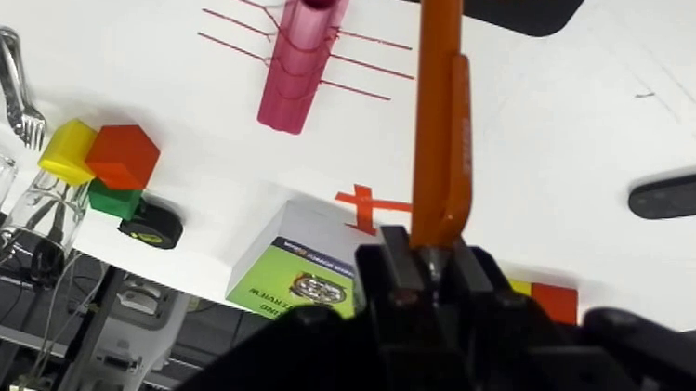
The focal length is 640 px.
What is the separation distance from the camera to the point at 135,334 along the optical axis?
221.3 centimetres

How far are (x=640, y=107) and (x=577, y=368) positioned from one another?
1.451 ft

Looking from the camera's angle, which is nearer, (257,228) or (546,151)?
(546,151)

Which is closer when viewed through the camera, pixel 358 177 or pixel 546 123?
pixel 546 123

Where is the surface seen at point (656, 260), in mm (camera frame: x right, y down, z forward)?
(307, 65, 666)

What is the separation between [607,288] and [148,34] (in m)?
0.555

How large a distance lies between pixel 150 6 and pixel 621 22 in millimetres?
349

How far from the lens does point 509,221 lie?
66.3 centimetres

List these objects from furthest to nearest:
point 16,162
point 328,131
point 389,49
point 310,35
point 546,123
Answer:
point 16,162 > point 328,131 > point 546,123 > point 389,49 > point 310,35

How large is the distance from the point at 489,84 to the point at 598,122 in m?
0.091

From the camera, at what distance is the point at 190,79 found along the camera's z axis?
572 millimetres

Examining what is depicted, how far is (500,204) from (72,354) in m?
1.262

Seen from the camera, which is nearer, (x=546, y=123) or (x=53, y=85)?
(x=546, y=123)

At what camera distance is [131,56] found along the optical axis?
563mm

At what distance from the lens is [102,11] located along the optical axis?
1.707 feet

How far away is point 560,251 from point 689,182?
0.545 feet

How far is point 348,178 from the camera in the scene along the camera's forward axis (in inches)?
25.94

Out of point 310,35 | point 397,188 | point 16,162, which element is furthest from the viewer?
point 16,162

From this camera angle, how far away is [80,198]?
71.4 cm

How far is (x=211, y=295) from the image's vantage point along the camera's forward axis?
40.90 inches

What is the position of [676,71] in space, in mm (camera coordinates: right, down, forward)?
(226, -86, 460)

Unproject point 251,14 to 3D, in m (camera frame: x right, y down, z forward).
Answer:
(-0.076, -0.141, 0.490)

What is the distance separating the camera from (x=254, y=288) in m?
0.849
